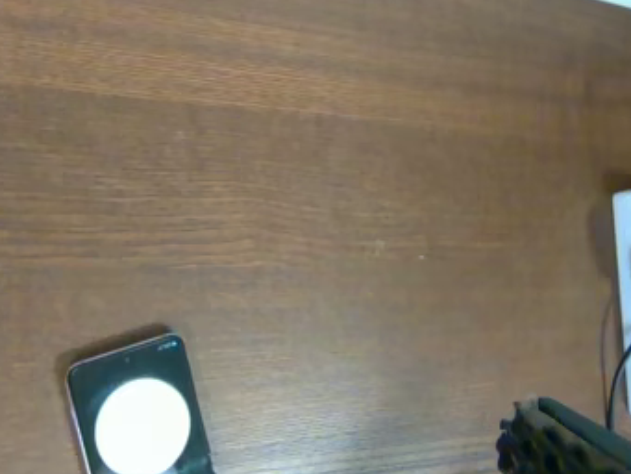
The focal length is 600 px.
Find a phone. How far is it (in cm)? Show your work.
Location: (132, 389)
Opposite edges: (85, 464), (206, 436)
Apparent span = sqrt((206 - 85)^2 + (464 - 436)^2) = 124 px
Actual span ≈ 7.2 cm
Distance = focal length * actual span / apparent span = 600 * 7.2 / 124 = 34.8 cm
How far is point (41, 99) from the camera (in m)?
0.35
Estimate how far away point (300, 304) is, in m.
0.41
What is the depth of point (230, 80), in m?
0.40
